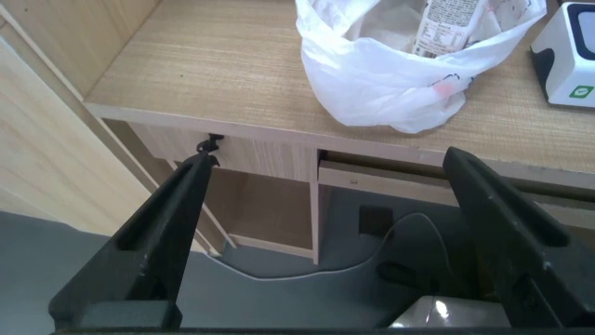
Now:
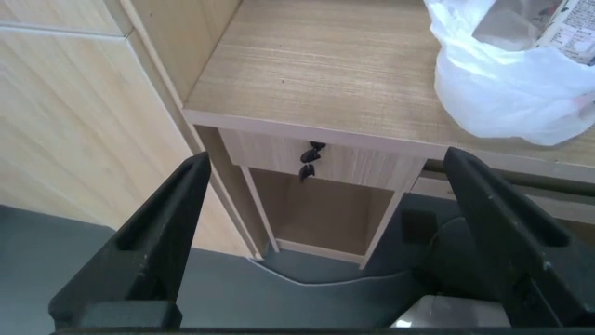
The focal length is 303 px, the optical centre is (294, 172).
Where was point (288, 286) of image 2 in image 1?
[243, 280]
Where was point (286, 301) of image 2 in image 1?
[241, 295]
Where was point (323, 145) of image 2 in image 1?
[222, 137]
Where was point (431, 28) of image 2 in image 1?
[297, 23]
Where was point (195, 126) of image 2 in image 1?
[104, 119]
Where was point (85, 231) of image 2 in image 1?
[50, 228]
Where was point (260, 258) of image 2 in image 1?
[217, 253]
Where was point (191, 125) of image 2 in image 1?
[98, 118]
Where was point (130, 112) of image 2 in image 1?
[34, 105]
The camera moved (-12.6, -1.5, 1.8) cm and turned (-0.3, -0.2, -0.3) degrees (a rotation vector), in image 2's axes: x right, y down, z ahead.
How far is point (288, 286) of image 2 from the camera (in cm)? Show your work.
Match in image 1: (243, 280)
Lens distortion: small
Without the rotation = (243, 280) rotated by (0.3, 0.2, 0.3) degrees = (244, 278)
Disparity in x = 244 - 288 = -44 px
Pixels from centre = 244 - 294 = -50 px
Depth = (focal length * move right - pixels from centre * move ahead) / disparity = (303 * (-12.6) - (-50) * 1.8) / (-44) = (-3817.8 - (-90)) / (-44) = -3727.8 / (-44) = 84.7 cm
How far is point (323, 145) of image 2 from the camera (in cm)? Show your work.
Match in image 1: (222, 137)
Lens distortion: small
Without the rotation = (222, 137) rotated by (0.3, 0.2, 0.3) degrees = (223, 135)
Disparity in x = 223 - 323 = -100 px
Pixels from centre = 223 - 294 = -71 px
Depth = (focal length * move right - pixels from centre * move ahead) / disparity = (303 * (-12.6) - (-71) * 1.8) / (-100) = (-3817.8 - (-127.8)) / (-100) = -3690 / (-100) = 36.9 cm
